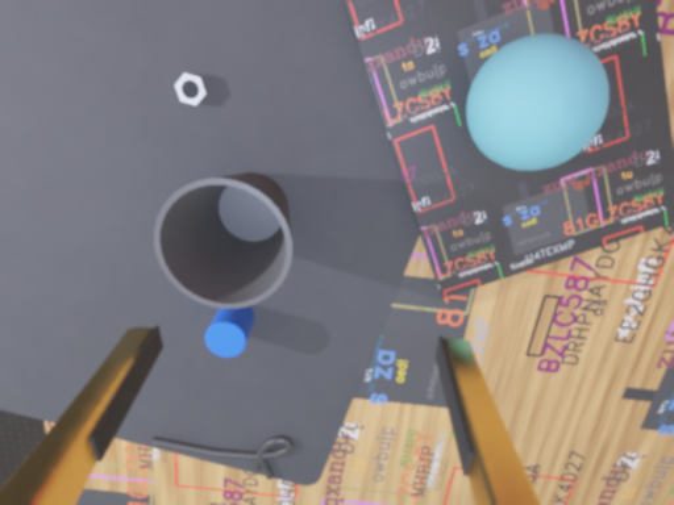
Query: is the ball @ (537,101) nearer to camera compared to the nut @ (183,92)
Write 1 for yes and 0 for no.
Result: 1
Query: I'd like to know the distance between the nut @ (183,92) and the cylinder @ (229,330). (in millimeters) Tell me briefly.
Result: I'd say 151 millimeters.
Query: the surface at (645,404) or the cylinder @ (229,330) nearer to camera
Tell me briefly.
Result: The closer one is the cylinder @ (229,330).
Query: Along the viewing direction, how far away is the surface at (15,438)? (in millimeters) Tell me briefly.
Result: The surface at (15,438) sits about 1233 millimeters away.
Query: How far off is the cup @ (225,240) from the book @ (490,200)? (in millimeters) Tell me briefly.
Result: 172 millimeters
